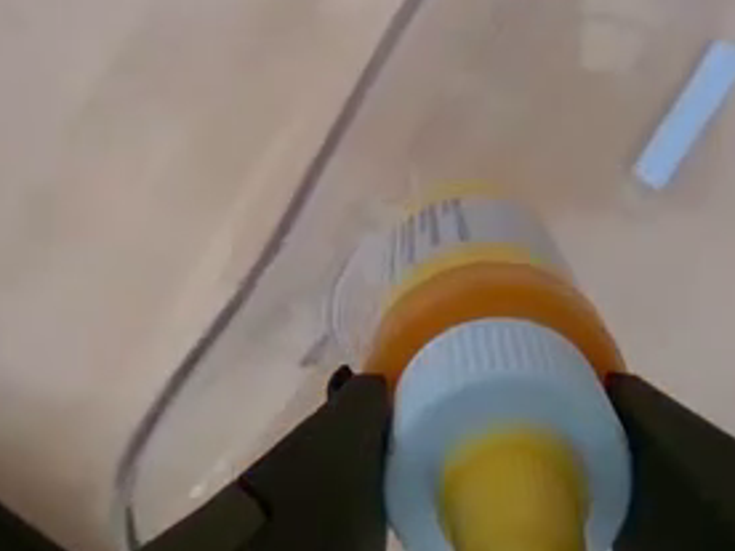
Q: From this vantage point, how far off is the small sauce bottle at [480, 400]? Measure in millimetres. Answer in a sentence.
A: The z-distance from the camera to the small sauce bottle at [480, 400] is 88 mm.
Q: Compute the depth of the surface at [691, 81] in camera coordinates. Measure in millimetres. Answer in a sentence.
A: Looking through the camera, the surface at [691, 81] is about 213 mm away.
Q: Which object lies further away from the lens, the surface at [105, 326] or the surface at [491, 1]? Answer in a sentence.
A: When the surface at [105, 326] and the surface at [491, 1] are compared by camera distance, the farther is the surface at [105, 326].
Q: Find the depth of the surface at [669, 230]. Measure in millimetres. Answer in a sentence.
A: From where the picture was taken, the surface at [669, 230] is about 224 mm away.
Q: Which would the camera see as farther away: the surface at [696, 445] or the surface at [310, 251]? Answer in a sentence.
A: Between the surface at [696, 445] and the surface at [310, 251], the more distant from the lens is the surface at [310, 251].
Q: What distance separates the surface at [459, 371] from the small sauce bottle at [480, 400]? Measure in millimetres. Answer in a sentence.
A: The distance separating the surface at [459, 371] and the small sauce bottle at [480, 400] is roughly 4 mm.
